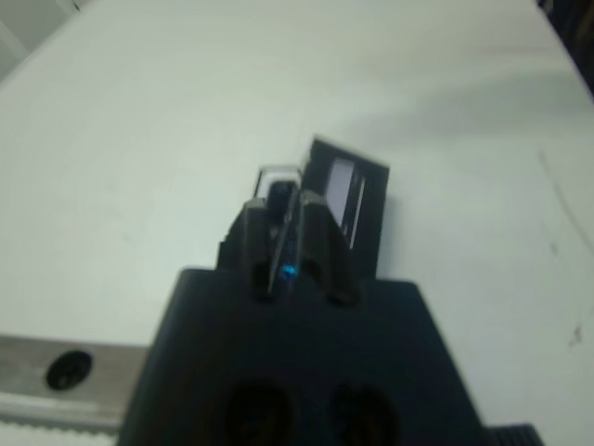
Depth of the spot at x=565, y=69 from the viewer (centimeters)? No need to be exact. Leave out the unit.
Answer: 22
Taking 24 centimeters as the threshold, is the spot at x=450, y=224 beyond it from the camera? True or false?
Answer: false
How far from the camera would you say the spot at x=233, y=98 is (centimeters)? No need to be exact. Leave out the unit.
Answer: 29
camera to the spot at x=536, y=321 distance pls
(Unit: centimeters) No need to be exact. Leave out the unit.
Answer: 14
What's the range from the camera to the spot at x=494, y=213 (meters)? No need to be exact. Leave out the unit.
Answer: 0.17
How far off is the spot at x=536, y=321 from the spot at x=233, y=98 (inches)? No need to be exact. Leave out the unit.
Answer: 12
